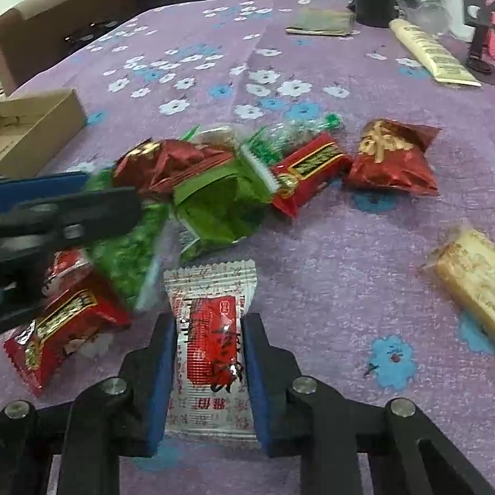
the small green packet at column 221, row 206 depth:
0.148 m
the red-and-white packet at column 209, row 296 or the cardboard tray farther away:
the cardboard tray
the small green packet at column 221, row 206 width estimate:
0.042 m
